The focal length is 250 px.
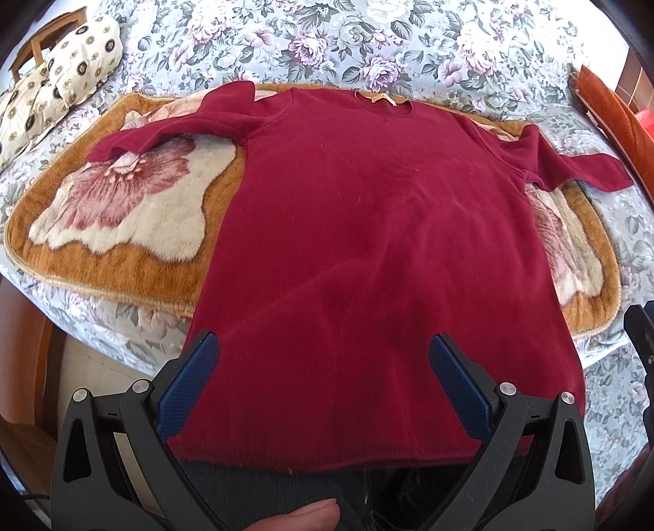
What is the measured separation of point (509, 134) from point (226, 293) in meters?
0.580

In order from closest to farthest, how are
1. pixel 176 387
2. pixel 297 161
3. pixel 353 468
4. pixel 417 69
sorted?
1. pixel 176 387
2. pixel 353 468
3. pixel 297 161
4. pixel 417 69

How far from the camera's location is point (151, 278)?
0.642ft

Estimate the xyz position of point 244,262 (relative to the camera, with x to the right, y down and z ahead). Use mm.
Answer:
(-61, -4, 189)

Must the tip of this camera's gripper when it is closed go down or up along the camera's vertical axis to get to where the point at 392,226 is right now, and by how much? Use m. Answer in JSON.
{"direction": "up", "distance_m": 0.068}

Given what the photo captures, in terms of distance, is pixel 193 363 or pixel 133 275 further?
pixel 133 275

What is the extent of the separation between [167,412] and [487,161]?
1.340 ft

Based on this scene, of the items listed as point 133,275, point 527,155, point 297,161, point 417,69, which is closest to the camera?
point 133,275

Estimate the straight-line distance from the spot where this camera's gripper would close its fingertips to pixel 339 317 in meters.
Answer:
0.036

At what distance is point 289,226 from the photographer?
0.205 m

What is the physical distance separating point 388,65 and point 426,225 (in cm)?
41.4

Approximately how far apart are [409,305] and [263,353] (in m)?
0.108

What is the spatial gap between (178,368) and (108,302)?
21.9 cm

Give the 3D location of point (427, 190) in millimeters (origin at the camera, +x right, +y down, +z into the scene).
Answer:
(101, -76, 225)

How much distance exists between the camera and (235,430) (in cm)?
11.6

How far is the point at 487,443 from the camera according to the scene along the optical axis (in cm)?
4.5

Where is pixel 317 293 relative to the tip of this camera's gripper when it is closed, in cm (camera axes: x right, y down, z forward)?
(-0.4, -1.7, 4.1)

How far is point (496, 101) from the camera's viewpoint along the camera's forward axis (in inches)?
15.00

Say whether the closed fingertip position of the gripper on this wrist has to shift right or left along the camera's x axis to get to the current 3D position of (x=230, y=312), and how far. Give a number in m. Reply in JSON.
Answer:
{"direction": "left", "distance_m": 0.067}

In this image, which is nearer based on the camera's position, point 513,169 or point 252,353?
point 252,353

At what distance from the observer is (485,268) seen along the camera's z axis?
0.643ft

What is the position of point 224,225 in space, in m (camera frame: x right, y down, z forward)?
(-0.085, -0.036, 0.203)

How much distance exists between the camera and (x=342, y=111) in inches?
12.63

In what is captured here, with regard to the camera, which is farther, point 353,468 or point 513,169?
point 513,169

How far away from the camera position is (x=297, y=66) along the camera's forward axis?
0.396m

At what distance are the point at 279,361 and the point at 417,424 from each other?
0.336 feet

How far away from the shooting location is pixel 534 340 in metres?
0.159
